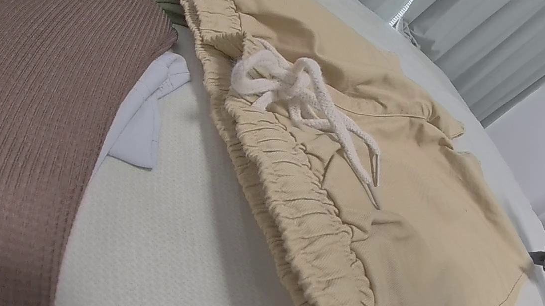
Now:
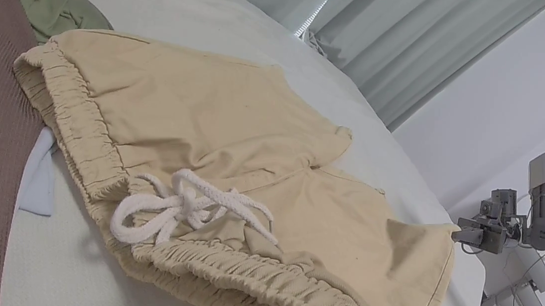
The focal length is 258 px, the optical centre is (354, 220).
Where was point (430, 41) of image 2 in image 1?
[526, 35]
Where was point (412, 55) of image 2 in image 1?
[508, 49]
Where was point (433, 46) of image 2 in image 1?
[529, 40]
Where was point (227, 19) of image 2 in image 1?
[330, 1]
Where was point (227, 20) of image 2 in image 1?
[330, 1]
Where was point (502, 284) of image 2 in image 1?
out of view
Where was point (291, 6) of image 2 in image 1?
out of view
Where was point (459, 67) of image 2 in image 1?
out of view
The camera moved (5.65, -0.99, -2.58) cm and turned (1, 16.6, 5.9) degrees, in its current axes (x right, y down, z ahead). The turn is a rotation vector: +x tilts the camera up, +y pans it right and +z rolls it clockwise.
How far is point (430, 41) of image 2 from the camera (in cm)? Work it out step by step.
Same point in image 1: (526, 35)
Lens distortion: too large to triangulate
Depth by eye ≈ 155.4 cm
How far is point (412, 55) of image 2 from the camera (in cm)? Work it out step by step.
Same point in image 1: (508, 49)
Lens distortion: too large to triangulate
Depth by eye ≈ 162.9 cm
